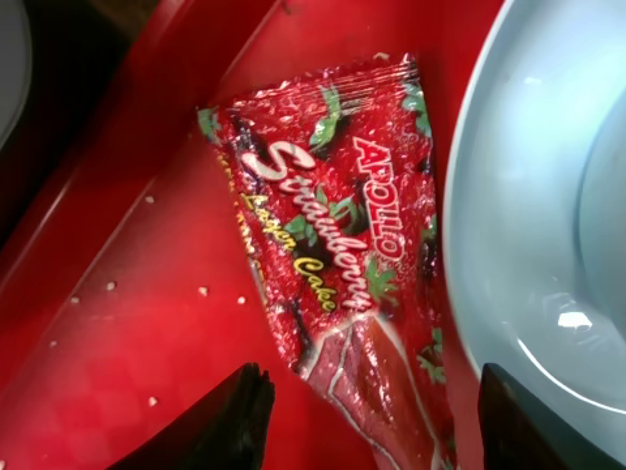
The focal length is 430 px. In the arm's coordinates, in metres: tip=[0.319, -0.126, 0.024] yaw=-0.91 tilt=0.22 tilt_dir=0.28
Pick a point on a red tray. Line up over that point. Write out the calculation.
Red tray: at (97, 341)
Going straight down, the gripper lands at: (365, 336)
Offset right in the picture ≈ -0.078 m
Offset up in the picture ≈ -0.004 m
Picture right, in the arm's axes = (cos(yaw), sin(yaw)) = (cos(-0.91), sin(-0.91)) = (0.614, -0.790)
Picture up, in the arm's axes = (-sin(yaw), cos(yaw)) = (0.790, 0.614)
Move = offset right · picture right + offset up · picture up = -0.078 · (0.614, -0.790) + (-0.004) · (0.790, 0.614) = (-0.051, 0.059) m
Goal = tip + move = (0.319, -0.126) + (-0.051, 0.059) = (0.268, -0.067) m
Length of the move = √((-0.051)² + 0.059²) = 0.078 m
Lined up before the move (within 0.02 m)? 0.078 ≥ 0.02, so no
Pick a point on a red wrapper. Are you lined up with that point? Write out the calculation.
Red wrapper: at (320, 139)
Going straight down, the gripper lands at: (365, 336)
Offset right in the picture ≈ -0.012 m
Offset up in the picture ≈ 0.053 m
Picture right, in the arm's axes = (cos(yaw), sin(yaw)) = (cos(-0.91), sin(-0.91)) = (0.614, -0.790)
Picture up, in the arm's axes = (-sin(yaw), cos(yaw)) = (0.790, 0.614)
Move = offset right · picture right + offset up · picture up = -0.012 · (0.614, -0.790) + 0.053 · (0.790, 0.614) = (0.035, 0.042) m
Goal = tip + move = (0.319, -0.126) + (0.035, 0.042) = (0.354, -0.084) m
Length of the move = √(0.035² + 0.042²) = 0.055 m
Lined up (within 0.02 m)? 0.055 ≥ 0.02, so no
